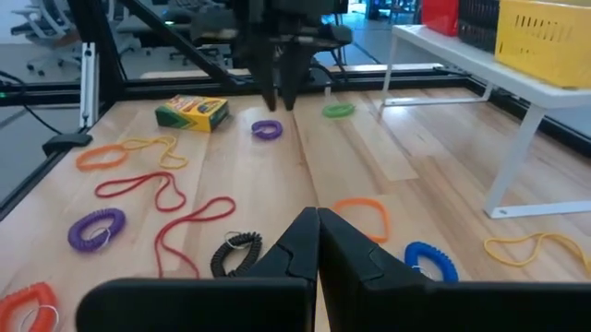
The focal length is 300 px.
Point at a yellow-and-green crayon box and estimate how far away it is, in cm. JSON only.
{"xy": [189, 112], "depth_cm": 47.1}
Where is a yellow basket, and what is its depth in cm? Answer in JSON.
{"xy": [545, 29], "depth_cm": 25.1}
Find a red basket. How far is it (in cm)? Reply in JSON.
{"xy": [446, 26], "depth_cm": 41.6}
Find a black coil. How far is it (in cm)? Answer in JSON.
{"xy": [243, 239], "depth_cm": 27.8}
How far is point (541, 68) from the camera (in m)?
0.26
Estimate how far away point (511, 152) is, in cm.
27.7
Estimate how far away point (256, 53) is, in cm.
30.9
